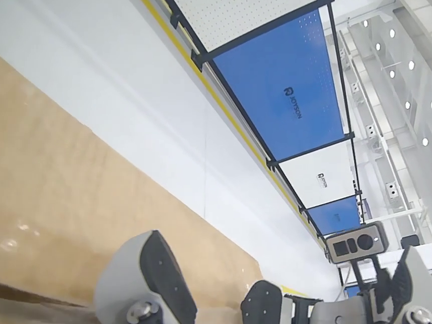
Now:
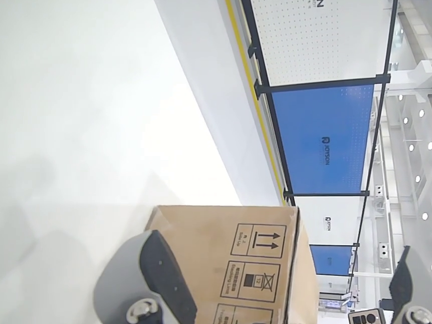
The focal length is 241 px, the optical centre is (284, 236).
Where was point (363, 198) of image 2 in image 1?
[349, 142]
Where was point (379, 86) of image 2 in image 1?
[324, 8]
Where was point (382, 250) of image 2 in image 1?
[390, 190]
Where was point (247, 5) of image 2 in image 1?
out of view
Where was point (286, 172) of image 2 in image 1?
[261, 141]
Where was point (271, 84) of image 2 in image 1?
[208, 48]
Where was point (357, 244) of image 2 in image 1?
[359, 192]
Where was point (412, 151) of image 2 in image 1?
[394, 77]
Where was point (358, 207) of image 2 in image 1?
[347, 154]
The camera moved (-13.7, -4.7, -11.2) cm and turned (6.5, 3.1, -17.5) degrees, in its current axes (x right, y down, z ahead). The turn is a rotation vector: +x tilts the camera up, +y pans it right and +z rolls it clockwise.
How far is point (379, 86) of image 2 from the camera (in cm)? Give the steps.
In image 1: (324, 8)
Lens distortion: too large to triangulate
Estimated depth ≈ 206.0 cm
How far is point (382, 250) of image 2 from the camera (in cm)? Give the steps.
In image 1: (390, 190)
Lens distortion: small
With the camera's turn undone = (390, 190) rotated by (-6.5, -3.1, 17.5) degrees = (379, 249)
Shift in x = 379 − 382 = -3 px, too small to triangulate
Estimated depth ≈ 694.2 cm
